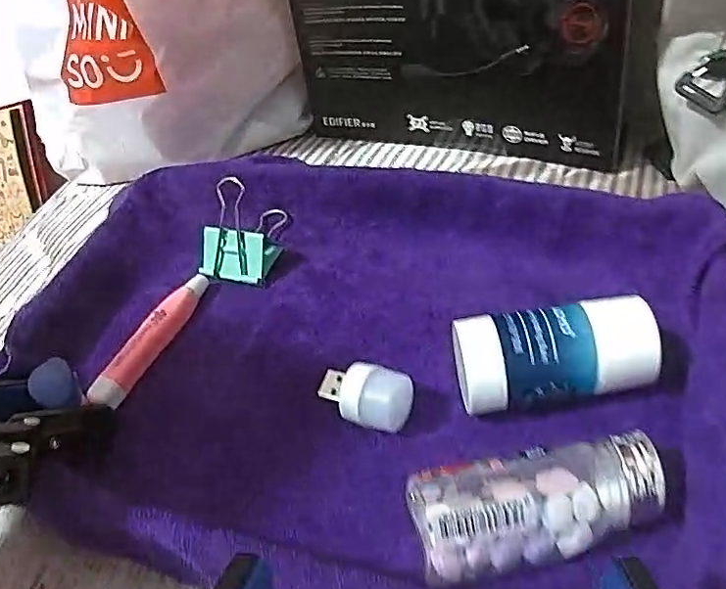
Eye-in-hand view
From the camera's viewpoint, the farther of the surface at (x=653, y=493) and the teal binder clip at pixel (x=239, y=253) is the teal binder clip at pixel (x=239, y=253).
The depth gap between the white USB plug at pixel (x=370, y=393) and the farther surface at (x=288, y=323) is 0.066 m.
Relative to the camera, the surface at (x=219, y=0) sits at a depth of 0.342 m.
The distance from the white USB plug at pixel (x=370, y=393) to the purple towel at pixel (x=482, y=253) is 0.111 m.
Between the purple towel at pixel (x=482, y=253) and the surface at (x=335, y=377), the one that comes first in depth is the surface at (x=335, y=377).
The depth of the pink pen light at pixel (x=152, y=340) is 0.281 m.
